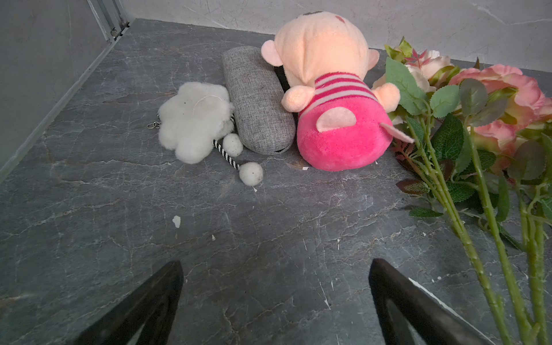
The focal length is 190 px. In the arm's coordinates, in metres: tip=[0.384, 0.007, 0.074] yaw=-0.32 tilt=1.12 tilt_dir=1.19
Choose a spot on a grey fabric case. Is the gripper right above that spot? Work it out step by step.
Grey fabric case: pixel (265, 125)
Spot straight below the gripper: (266, 290)
Gap right in the picture ≈ -0.007 m
Gap up in the picture ≈ 0.127 m
Picture right, in the arm's axes = (cos(yaw), sin(yaw)) = (cos(-0.32), sin(-0.32)) = (0.949, -0.315)
Picture up, in the arm's axes = (-sin(yaw), cos(yaw)) = (0.315, 0.949)
Move = gap right × picture right + gap up × picture up = -0.007 × (0.949, -0.315) + 0.127 × (0.315, 0.949) = (0.033, 0.123) m
Target = tip + move = (0.384, 0.007) + (0.033, 0.123) = (0.417, 0.130) m
Length of the move = √(0.033² + 0.123²) = 0.127 m
Lined up (within 0.02 m)? 0.127 ≥ 0.02, so no
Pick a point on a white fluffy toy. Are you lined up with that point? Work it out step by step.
White fluffy toy: pixel (196, 119)
Spot straight below the gripper: (266, 290)
Gap right in the picture ≈ -0.072 m
Gap up in the picture ≈ 0.125 m
Picture right, in the arm's axes = (cos(yaw), sin(yaw)) = (cos(-0.32), sin(-0.32)) = (0.949, -0.315)
Picture up, in the arm's axes = (-sin(yaw), cos(yaw)) = (0.315, 0.949)
Move = gap right × picture right + gap up × picture up = -0.072 × (0.949, -0.315) + 0.125 × (0.315, 0.949) = (-0.029, 0.141) m
Target = tip + move = (0.384, 0.007) + (-0.029, 0.141) = (0.355, 0.148) m
Length of the move = √((-0.029)² + 0.141²) = 0.144 m
Lined up (within 0.02 m)? 0.144 ≥ 0.02, so no
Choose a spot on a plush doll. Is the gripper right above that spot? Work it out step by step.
Plush doll: pixel (346, 130)
Spot straight below the gripper: (266, 290)
Gap right in the picture ≈ 0.058 m
Gap up in the picture ≈ 0.098 m
Picture right, in the arm's axes = (cos(yaw), sin(yaw)) = (cos(-0.32), sin(-0.32)) = (0.949, -0.315)
Picture up, in the arm's axes = (-sin(yaw), cos(yaw)) = (0.315, 0.949)
Move = gap right × picture right + gap up × picture up = 0.058 × (0.949, -0.315) + 0.098 × (0.315, 0.949) = (0.086, 0.075) m
Target = tip + move = (0.384, 0.007) + (0.086, 0.075) = (0.470, 0.082) m
Length of the move = √(0.086² + 0.075²) = 0.114 m
Lined up (within 0.02 m)? 0.114 ≥ 0.02, so no
